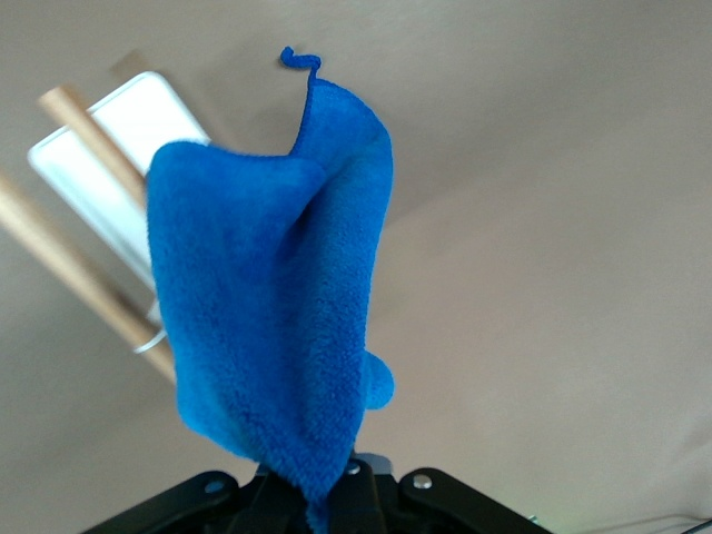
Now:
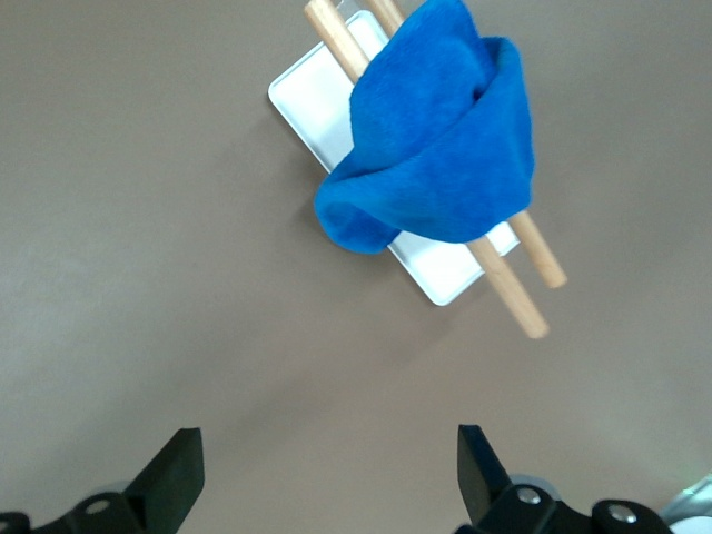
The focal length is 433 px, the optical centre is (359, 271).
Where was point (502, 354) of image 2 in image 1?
hidden
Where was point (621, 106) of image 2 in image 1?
[462, 191]
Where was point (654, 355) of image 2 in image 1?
[478, 426]
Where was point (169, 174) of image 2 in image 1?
out of view
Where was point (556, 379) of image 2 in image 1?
[374, 444]
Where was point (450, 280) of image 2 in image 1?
hidden
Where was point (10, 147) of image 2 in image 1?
out of view
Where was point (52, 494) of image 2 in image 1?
out of view
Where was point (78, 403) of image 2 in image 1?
out of view
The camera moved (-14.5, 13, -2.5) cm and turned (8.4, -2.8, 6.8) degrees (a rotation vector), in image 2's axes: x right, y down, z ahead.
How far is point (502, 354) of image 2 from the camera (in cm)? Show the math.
Match in image 1: hidden, so can't triangulate
Depth by eye ≈ 43.2 cm
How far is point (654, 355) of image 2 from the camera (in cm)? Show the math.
Match in image 1: (478, 426)
Lens distortion: small
With the camera's turn undone = (478, 426) rotated by (-8.4, 2.8, -6.8) degrees = (533, 487)
Parallax in y = 487 - 355 = 132 px
Pixels from centre = 487 - 271 = 216 px
Depth = (focal length * move down - pixels from centre * move ahead) / parallax = (433 * 13 - 216 * (-2.5)) / 132 = (5629 - (-540)) / 132 = 6169 / 132 = 46.7 cm
